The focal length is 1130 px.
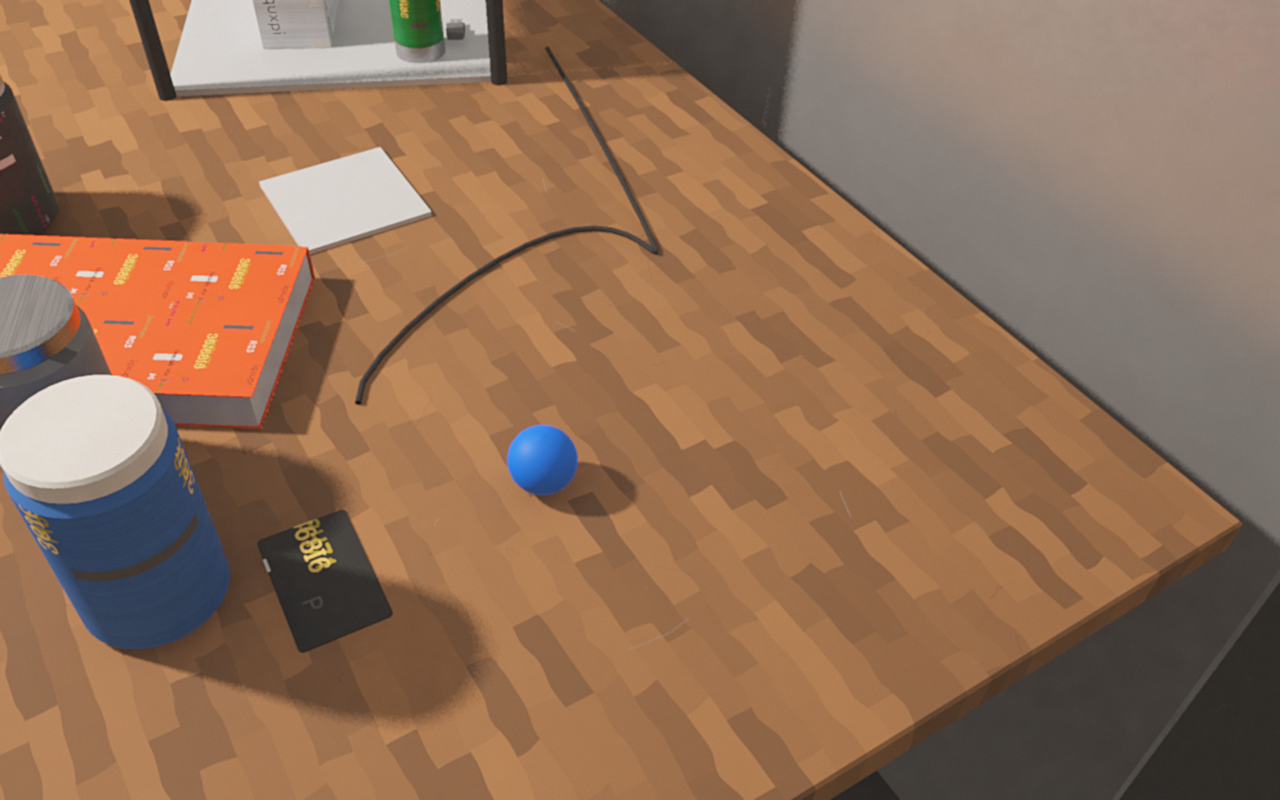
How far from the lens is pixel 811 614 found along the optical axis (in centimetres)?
64.1

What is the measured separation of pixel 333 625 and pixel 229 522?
10.4cm

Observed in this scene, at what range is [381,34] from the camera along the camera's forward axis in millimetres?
1082

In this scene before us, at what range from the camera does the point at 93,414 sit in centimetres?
54.5

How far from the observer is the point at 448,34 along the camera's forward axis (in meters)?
1.072

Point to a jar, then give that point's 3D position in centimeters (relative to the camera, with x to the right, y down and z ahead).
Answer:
[115, 509], at (-24.7, 5.1, 53.1)

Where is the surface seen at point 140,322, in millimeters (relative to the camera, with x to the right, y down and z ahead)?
(-332, -52, 752)

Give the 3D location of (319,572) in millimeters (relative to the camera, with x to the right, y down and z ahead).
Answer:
(-184, 99, 650)

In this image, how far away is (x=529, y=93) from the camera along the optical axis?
1.026 meters

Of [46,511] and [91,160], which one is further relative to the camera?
[91,160]

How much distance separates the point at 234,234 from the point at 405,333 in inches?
7.27

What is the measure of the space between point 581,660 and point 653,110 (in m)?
0.565

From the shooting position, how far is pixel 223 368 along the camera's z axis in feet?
2.374

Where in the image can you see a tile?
(344, 200)

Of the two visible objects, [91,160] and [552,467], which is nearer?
[552,467]

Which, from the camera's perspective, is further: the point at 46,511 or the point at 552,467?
the point at 552,467

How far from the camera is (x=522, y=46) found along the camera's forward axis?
3.562ft

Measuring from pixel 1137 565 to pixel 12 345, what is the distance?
0.641 meters

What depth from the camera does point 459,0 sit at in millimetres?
1135
